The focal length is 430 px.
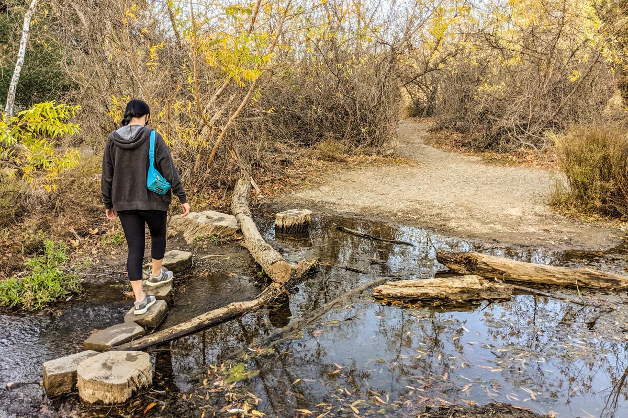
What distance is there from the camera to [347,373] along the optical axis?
3422mm

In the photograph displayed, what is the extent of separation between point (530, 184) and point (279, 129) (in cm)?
692

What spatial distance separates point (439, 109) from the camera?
18141mm

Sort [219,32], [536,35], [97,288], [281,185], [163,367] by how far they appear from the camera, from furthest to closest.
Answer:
[536,35] → [281,185] → [219,32] → [97,288] → [163,367]

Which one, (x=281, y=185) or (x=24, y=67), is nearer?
(x=281, y=185)

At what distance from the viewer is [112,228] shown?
681 centimetres

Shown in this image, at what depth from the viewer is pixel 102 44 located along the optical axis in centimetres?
838

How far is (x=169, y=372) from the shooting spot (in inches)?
135

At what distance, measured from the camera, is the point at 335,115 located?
12969 millimetres

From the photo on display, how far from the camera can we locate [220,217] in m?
7.05

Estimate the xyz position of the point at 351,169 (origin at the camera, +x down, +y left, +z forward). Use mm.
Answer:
(-1068, -1026, 11711)

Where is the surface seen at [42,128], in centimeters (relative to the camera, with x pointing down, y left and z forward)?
(-83, 283, 450)

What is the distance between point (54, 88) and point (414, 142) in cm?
1230

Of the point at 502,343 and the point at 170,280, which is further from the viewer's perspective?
the point at 170,280

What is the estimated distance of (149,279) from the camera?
183 inches

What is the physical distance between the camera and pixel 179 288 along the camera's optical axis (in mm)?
5012

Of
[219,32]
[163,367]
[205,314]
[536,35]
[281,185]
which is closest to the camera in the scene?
[163,367]

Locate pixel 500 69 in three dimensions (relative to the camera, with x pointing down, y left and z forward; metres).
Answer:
(-4.59, -6.15, 14.27)

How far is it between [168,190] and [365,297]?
2.34 m

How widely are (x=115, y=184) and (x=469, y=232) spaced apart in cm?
520

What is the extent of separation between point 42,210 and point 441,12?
10744 millimetres

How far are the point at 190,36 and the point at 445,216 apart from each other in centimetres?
509

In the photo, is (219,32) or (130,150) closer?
(130,150)
